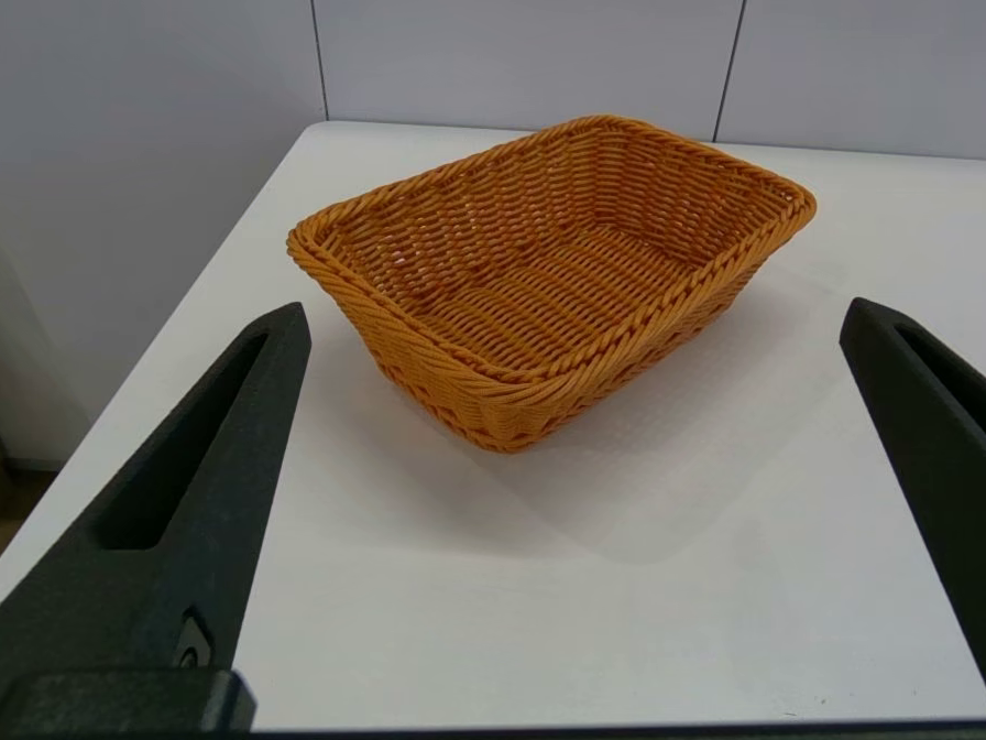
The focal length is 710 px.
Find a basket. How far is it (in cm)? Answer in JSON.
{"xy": [521, 270], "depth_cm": 52.0}
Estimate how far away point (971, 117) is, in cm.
72.0
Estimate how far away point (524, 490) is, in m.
0.369
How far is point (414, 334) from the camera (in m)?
0.329
